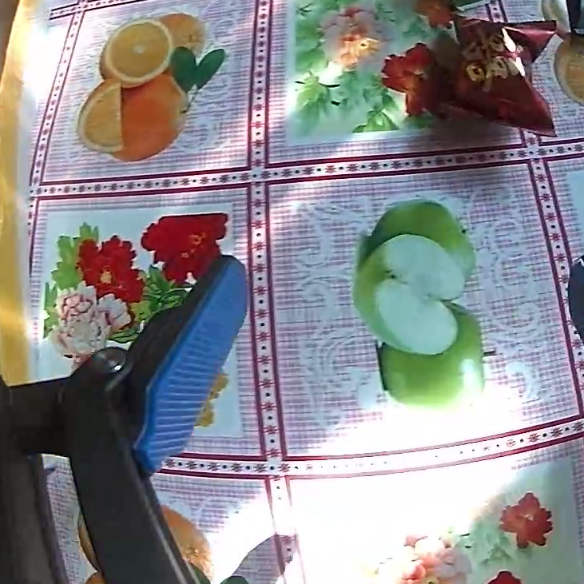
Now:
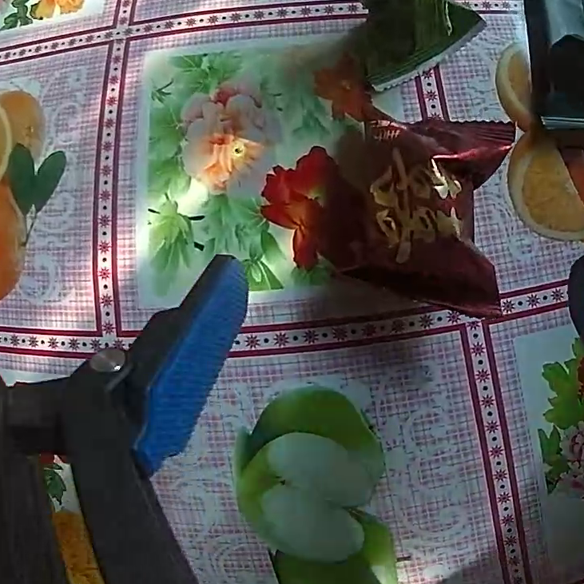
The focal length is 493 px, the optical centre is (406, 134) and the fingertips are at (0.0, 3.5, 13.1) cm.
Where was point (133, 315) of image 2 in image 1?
[280, 151]
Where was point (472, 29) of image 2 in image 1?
out of view
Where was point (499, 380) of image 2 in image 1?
[558, 202]
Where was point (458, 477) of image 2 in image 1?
[531, 277]
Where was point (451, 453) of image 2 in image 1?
[525, 256]
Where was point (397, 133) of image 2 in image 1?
[479, 23]
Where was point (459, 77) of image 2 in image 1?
[516, 5]
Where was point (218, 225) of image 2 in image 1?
[350, 90]
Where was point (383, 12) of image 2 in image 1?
out of view
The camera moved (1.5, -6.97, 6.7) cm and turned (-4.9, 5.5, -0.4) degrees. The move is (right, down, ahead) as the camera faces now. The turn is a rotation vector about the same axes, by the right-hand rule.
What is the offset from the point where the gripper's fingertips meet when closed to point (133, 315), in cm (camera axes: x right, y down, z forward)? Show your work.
In image 1: (280, 151)
Lens distortion: too large to triangulate
Depth by eye ~ 13.6 cm
Right of the camera ~ -9.0 cm
Down from the camera ~ 6.0 cm
Offset = (right, down, depth) - fingertips = (-9.0, 6.0, 13.6) - (0.0, 3.5, 13.1) = (-9.0, 2.5, 0.5) cm
Between the fingers? no
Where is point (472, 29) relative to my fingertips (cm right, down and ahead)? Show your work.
In image 1: out of view, so can't triangulate
Depth by eye ~ 18.7 cm
Right of the camera = (x - centre x) * depth / focal length = (472 - 406) * 18.7 / 493 = 2.5 cm
Down from the camera = (y - centre y) * depth / focal length = (29 - 134) * 18.7 / 493 = -4.0 cm
Offset = (right, down, depth) - fingertips = (2.5, -4.0, 18.7) - (0.0, 3.5, 13.1) = (2.5, -7.5, 5.6) cm
Between the fingers? no
